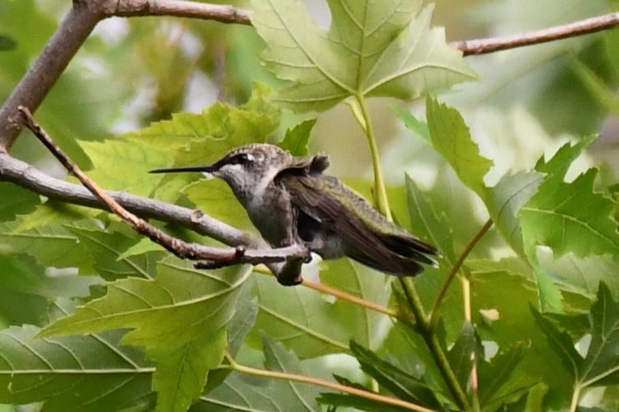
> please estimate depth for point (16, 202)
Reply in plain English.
About 42.2 centimeters.
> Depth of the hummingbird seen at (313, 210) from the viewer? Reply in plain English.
Somewhere near 33.0 centimeters.
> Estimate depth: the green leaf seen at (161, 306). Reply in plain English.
Its depth is about 34.8 centimeters.
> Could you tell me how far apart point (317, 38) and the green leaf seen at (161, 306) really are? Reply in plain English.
I get 9.9 centimeters.
